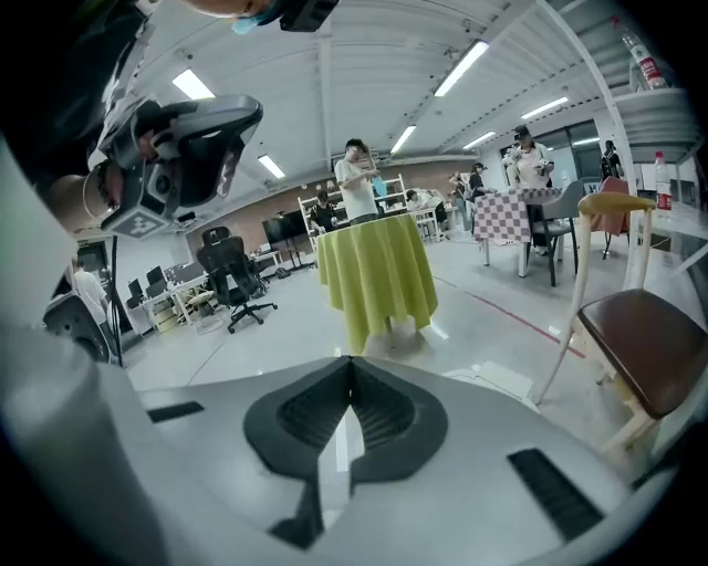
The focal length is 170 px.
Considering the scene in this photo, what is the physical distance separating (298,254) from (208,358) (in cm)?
427.9

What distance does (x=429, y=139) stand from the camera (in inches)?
149.32

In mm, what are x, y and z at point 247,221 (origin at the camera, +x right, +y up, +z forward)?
(-3463, 1825, 4794)

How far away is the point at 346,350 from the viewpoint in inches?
40.61

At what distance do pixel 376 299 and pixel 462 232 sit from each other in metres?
4.549

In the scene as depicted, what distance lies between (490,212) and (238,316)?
3.054 m

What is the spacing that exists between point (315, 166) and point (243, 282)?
4127mm

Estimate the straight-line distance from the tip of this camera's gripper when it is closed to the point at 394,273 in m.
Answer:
0.696

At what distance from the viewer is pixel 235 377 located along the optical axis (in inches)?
37.53

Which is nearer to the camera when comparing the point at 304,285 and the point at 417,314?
the point at 417,314

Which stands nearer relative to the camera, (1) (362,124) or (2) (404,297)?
(2) (404,297)

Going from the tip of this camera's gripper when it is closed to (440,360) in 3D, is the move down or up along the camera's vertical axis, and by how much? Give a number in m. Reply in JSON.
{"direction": "down", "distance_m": 0.373}

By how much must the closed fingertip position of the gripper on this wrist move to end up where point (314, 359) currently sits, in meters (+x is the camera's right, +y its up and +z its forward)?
(-0.244, -0.492, 0.911)

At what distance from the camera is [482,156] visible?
405.7cm

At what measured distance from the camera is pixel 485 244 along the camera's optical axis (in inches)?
60.92

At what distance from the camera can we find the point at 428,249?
313.8cm

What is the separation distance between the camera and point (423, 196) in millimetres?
3405

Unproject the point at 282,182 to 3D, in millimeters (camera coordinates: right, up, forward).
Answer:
(-2190, 2944, 4578)

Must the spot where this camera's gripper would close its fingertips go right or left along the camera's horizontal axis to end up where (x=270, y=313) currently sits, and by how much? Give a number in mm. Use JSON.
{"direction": "left", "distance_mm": 1092}

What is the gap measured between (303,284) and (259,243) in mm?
3027

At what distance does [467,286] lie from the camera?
1341 mm

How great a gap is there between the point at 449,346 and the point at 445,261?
1.705 metres

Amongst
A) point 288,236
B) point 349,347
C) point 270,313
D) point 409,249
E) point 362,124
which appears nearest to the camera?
point 409,249

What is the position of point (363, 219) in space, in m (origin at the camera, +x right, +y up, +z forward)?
(0.109, 0.605, 1.687)

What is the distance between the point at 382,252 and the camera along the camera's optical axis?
76.5 centimetres

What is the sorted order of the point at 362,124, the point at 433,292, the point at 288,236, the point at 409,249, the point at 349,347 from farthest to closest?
the point at 288,236 > the point at 362,124 > the point at 349,347 > the point at 433,292 > the point at 409,249

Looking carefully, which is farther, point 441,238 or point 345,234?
point 441,238
